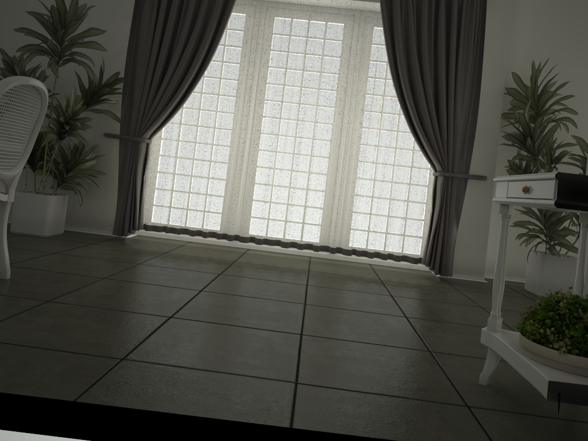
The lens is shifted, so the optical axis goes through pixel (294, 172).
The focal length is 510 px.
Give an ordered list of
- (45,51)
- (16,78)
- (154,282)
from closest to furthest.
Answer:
(16,78) < (154,282) < (45,51)

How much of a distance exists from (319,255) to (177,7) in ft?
8.89

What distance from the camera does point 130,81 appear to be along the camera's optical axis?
4738 millimetres

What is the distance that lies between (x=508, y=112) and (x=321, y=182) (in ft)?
6.59

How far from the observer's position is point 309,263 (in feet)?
15.0

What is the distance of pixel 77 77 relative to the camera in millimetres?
4590

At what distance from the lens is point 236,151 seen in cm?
510

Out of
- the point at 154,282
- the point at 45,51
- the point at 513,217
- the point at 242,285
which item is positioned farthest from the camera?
the point at 513,217

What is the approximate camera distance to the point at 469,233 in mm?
4714

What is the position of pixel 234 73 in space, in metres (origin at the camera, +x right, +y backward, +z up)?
(-0.57, -4.83, 0.95)

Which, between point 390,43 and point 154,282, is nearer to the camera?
point 154,282

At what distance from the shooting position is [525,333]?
1679 mm

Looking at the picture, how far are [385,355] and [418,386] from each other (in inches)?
13.0

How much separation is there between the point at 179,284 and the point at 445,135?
2.66m

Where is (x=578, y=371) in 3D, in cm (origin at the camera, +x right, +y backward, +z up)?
(85, -151, -59)

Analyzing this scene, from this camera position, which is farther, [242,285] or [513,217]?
[513,217]

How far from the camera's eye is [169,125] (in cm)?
482

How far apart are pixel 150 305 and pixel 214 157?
237 centimetres

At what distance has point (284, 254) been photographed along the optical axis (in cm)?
495

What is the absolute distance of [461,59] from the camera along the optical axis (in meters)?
4.53

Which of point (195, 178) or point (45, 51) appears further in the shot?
point (195, 178)

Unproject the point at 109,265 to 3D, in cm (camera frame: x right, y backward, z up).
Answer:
(-125, -343, -62)

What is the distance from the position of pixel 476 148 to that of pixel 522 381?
3.01 metres
